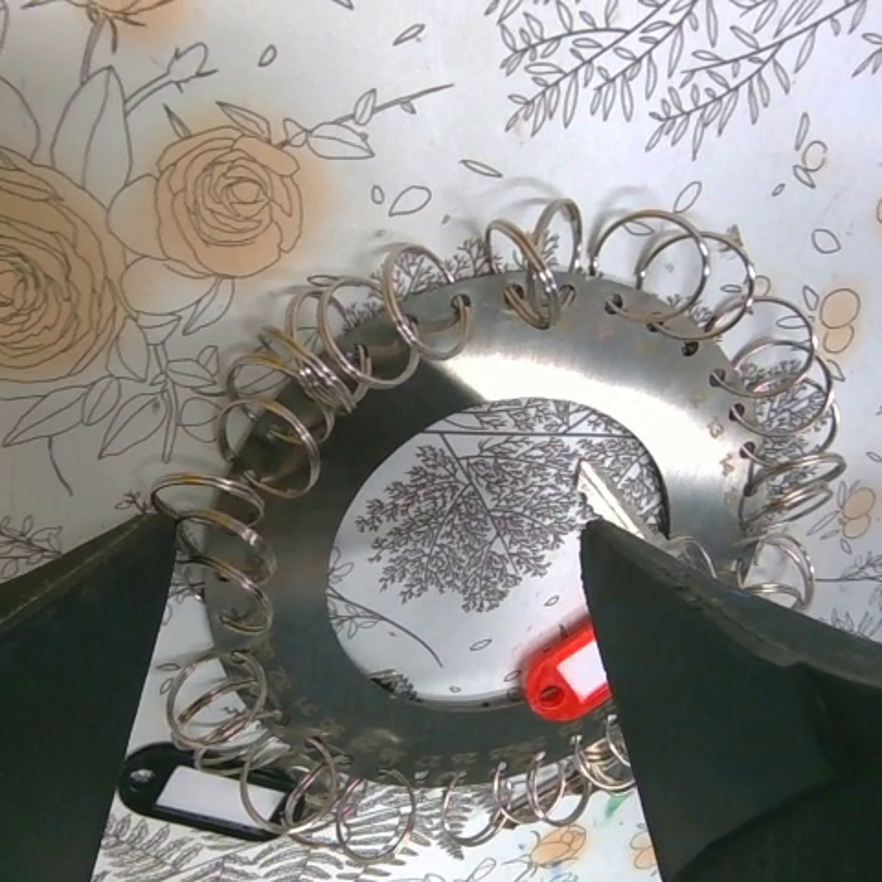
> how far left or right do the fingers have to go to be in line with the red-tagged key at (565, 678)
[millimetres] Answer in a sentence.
I need to move sideways to line up with the red-tagged key at (565, 678), and the move is 50 millimetres to the right.
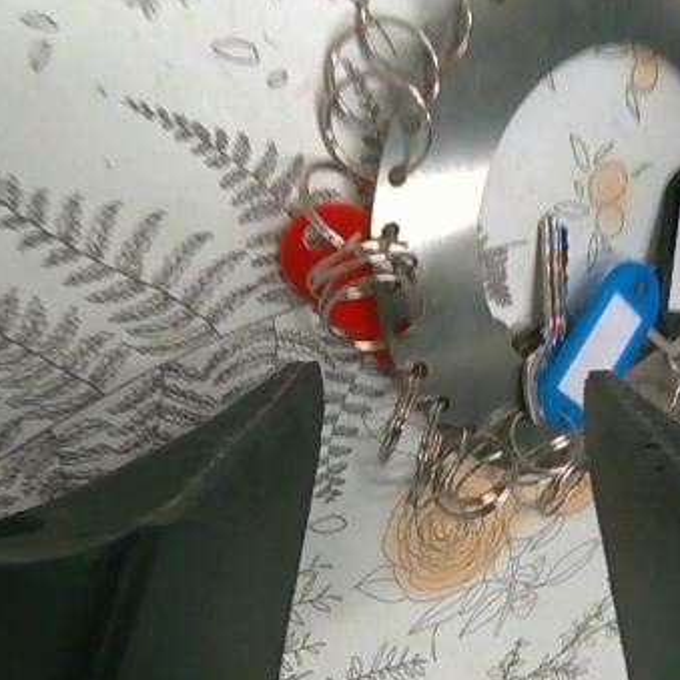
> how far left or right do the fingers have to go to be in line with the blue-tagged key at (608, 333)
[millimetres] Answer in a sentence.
I need to move sideways to line up with the blue-tagged key at (608, 333), and the move is 40 millimetres to the right.
